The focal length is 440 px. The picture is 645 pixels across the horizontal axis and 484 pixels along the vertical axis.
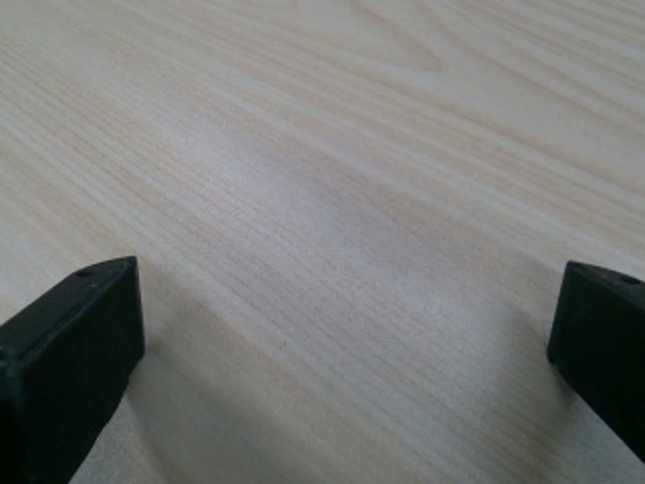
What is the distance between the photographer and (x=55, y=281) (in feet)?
0.34

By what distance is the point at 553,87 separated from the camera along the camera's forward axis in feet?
0.46

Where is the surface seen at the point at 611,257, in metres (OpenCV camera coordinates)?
(0.072, 0.004, 0.113)

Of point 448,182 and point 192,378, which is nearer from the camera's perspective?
point 192,378

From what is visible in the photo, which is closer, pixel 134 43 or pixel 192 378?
pixel 192 378

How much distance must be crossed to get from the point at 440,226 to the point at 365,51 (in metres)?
0.07

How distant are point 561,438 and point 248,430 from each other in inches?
2.58

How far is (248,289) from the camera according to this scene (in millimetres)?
105

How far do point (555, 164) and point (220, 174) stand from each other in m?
0.09

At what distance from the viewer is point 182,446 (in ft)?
0.29

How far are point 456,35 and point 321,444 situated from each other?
13.4 centimetres

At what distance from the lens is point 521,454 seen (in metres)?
0.09

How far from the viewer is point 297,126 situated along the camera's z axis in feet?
0.42

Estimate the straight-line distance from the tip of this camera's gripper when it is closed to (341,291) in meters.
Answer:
0.009

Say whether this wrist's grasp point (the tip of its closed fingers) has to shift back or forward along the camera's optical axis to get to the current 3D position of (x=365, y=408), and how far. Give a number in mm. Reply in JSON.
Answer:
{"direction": "back", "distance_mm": 18}

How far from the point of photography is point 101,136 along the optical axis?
0.410 feet

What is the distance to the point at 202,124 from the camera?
0.420ft

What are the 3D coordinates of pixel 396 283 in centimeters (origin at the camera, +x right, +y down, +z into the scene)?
(1.8, 1.0, 10.8)

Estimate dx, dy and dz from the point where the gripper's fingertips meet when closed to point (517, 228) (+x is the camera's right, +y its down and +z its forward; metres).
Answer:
(0.047, -0.010, 0.003)

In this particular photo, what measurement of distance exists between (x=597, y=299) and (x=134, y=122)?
0.12 meters

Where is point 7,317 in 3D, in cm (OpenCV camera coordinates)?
(-7.4, 1.8, 9.9)

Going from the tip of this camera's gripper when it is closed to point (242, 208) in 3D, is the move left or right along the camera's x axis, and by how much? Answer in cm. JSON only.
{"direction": "left", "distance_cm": 2.5}

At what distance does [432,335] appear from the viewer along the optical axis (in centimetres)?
10.2

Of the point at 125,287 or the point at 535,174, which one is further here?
the point at 535,174

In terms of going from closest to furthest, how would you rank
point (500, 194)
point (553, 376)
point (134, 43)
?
point (553, 376) → point (500, 194) → point (134, 43)

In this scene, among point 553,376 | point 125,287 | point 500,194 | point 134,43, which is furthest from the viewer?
point 134,43

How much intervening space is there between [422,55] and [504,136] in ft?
0.13
